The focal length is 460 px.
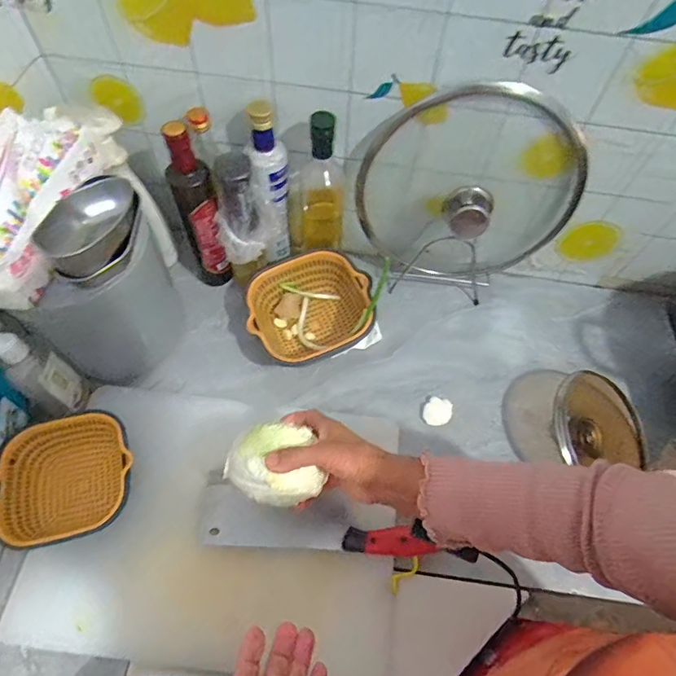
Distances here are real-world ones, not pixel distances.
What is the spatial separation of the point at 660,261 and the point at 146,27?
0.819 m

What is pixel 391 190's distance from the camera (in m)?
0.681

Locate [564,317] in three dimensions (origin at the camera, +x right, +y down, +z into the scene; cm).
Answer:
(39.2, -3.6, 79.8)

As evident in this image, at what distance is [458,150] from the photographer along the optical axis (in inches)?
24.86

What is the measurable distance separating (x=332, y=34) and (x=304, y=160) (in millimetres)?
162

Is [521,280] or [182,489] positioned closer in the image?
[182,489]

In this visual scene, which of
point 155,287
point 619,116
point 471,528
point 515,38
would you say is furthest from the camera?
point 155,287

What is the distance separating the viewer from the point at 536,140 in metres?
0.598

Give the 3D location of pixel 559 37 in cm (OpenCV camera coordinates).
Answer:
(23.4, -31.9, 48.9)

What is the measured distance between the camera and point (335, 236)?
73.8 centimetres

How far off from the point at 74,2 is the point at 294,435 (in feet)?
1.811

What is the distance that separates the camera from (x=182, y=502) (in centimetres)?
59.9

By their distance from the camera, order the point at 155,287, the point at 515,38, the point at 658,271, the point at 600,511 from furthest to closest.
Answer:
the point at 658,271
the point at 155,287
the point at 515,38
the point at 600,511

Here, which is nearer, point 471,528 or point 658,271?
point 471,528

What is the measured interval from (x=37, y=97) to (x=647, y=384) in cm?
95.5

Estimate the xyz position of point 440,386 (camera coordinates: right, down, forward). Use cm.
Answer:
(15.7, 7.5, 71.0)

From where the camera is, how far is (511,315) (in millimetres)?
787

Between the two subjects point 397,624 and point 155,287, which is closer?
point 397,624

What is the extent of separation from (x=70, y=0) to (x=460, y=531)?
71.1 cm

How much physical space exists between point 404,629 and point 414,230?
55.3cm

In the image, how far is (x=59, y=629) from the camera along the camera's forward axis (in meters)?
0.527

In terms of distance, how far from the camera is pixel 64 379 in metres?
0.592

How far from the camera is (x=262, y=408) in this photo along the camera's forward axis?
0.670m
